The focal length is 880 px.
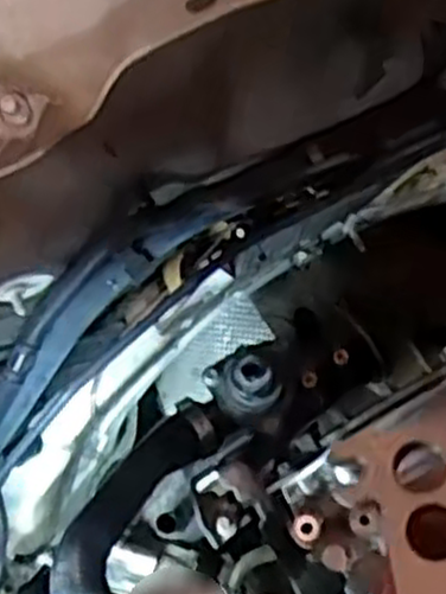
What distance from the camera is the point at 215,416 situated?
55.8 cm

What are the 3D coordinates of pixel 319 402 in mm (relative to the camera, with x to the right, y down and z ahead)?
(66, 71, 593)

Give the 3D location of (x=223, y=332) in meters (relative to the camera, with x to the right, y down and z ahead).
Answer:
(0.002, 0.030, 0.756)

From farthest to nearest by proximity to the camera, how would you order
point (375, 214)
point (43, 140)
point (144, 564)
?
point (375, 214)
point (144, 564)
point (43, 140)

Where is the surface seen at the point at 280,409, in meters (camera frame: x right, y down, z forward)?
(0.037, 0.070, 0.550)

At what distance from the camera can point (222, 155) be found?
0.540 meters

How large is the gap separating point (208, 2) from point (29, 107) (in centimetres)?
9.7

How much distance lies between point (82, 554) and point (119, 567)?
8.4 centimetres

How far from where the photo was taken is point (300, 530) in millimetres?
486

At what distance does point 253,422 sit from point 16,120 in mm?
237

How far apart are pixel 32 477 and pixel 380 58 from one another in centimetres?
39.1

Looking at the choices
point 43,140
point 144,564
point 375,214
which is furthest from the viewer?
point 375,214

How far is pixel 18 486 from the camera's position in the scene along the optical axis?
0.676 meters

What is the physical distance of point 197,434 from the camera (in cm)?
55.1

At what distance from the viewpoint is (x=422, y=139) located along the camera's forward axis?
54.6cm

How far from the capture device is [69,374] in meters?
0.628

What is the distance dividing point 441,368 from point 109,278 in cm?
29.9

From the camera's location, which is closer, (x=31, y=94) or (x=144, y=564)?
(x=31, y=94)

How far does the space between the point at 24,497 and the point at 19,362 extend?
0.179 metres

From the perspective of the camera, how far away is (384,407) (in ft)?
2.248

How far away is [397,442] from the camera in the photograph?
0.198m
